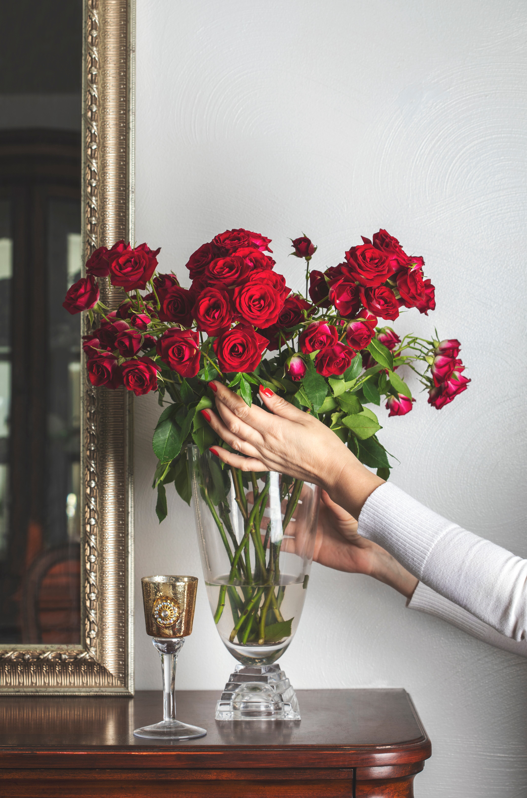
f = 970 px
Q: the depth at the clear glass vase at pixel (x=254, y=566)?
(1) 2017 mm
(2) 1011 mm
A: 2
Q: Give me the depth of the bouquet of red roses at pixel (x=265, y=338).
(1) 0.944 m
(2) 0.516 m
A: 1
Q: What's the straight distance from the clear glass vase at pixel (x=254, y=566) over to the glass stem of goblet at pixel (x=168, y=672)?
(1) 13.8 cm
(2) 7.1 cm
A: 1
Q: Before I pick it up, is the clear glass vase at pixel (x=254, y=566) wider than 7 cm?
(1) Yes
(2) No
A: 1
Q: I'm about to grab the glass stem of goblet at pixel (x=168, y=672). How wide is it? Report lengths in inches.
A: 0.5 in
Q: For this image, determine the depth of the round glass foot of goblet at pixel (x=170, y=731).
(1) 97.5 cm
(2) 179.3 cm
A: 1
